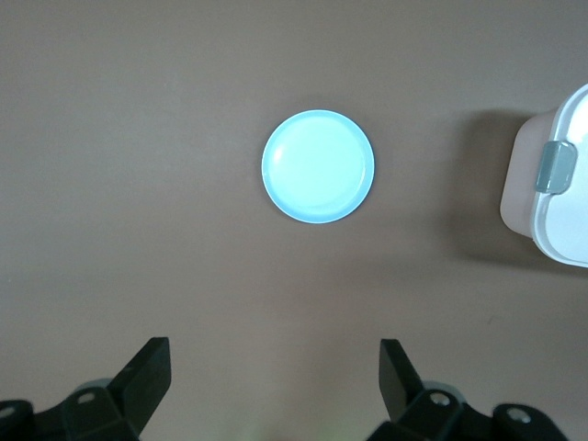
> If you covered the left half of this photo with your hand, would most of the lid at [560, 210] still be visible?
yes
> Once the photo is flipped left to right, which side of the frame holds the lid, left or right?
left
